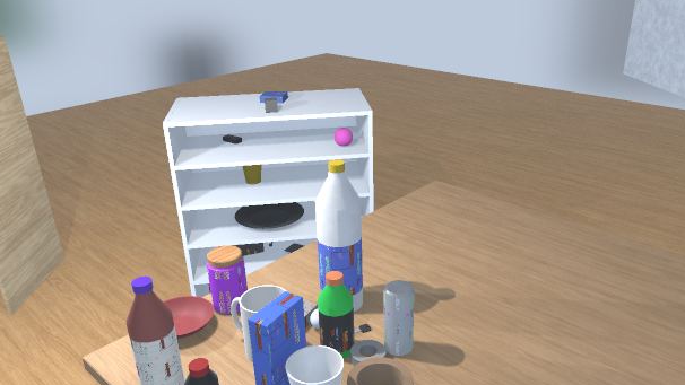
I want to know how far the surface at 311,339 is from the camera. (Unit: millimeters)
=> 1103 millimetres
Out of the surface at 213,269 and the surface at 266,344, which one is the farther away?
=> the surface at 213,269
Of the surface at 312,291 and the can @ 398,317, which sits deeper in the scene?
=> the surface at 312,291
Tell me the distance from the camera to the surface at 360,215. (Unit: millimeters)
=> 1116 millimetres
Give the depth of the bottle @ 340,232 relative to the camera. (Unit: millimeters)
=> 1097 millimetres
